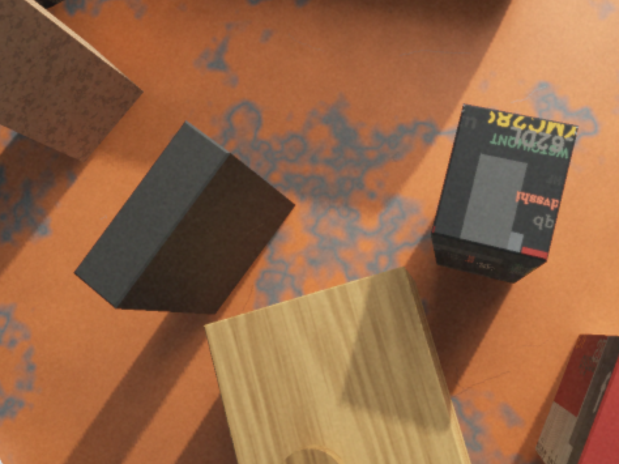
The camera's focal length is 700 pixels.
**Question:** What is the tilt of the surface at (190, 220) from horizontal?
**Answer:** around 89 degrees

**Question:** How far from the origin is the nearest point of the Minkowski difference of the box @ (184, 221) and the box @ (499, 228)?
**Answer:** around 6.7cm

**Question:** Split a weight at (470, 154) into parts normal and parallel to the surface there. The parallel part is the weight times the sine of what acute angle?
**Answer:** around 0 degrees

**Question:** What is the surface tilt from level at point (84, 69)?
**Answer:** around 90 degrees

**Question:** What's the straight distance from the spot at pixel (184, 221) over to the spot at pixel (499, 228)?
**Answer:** around 9.8cm

